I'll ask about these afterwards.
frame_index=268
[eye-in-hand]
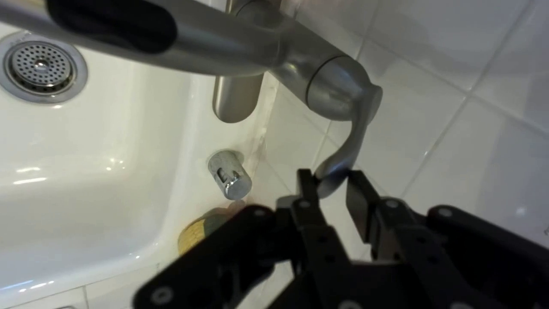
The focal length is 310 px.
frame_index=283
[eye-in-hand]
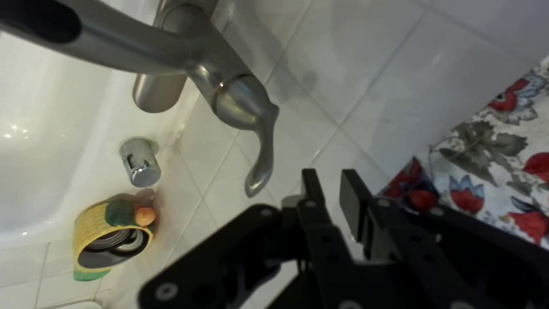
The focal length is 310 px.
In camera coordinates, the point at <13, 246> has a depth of 486 millimetres.
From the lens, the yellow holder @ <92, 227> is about 484 millimetres away.
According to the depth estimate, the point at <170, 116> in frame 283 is 474 millimetres from the camera.
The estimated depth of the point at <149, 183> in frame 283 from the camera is 448 millimetres.
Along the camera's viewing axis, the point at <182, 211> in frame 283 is 498 millimetres out.
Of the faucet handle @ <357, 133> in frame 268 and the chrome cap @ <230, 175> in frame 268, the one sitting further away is the chrome cap.
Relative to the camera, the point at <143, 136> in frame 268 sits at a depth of 573 millimetres.
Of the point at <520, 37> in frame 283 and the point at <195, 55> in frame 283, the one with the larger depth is the point at <195, 55> in frame 283.
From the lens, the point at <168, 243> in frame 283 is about 527 millimetres away.
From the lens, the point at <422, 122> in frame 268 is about 257 millimetres away.
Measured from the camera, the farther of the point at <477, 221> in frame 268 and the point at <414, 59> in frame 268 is the point at <414, 59> in frame 268.
